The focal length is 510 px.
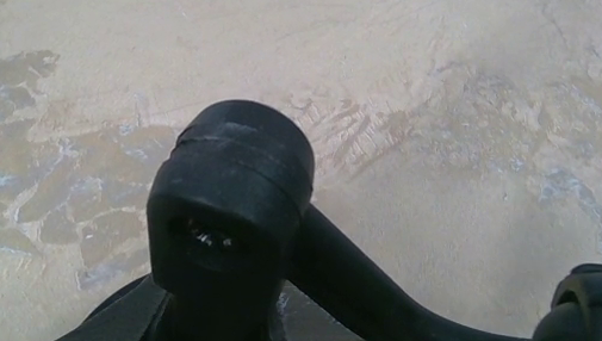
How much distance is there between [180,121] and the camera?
0.26 metres

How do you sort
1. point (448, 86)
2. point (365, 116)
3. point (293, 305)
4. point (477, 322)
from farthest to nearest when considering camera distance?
point (448, 86) > point (365, 116) > point (477, 322) > point (293, 305)

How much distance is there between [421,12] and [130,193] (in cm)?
23.6

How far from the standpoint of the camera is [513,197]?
269mm

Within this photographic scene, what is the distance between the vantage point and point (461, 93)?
31.2 cm

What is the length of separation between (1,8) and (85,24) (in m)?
0.05

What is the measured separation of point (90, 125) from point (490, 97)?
228 millimetres

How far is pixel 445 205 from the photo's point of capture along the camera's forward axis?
0.26m

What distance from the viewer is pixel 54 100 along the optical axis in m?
0.25

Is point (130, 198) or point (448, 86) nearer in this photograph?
point (130, 198)

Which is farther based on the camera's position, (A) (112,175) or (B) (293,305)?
(A) (112,175)

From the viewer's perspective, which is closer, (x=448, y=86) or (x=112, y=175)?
(x=112, y=175)

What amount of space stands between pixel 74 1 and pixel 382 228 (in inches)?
8.83

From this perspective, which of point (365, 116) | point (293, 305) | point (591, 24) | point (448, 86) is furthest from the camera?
point (591, 24)

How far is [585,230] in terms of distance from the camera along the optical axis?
26.5 cm

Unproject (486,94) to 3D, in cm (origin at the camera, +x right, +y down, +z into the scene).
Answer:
(11.0, -4.5, 31.5)

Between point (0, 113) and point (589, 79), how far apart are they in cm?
35.0

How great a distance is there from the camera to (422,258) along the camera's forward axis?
237 mm

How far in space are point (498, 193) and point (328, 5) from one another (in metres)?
0.16

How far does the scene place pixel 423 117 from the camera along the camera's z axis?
293 mm

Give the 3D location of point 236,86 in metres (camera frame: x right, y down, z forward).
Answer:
(-0.036, -0.046, 0.280)

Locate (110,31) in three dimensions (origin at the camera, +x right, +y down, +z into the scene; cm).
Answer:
(-11.1, -8.1, 28.8)

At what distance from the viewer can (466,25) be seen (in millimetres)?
356
